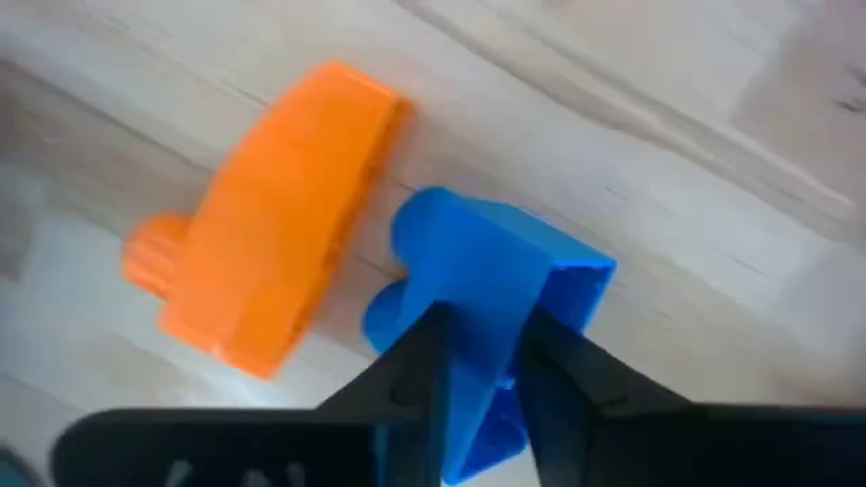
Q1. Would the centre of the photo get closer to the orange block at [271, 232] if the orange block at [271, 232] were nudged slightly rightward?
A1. Yes.

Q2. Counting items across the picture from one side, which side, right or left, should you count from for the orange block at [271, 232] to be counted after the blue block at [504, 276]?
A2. Right.

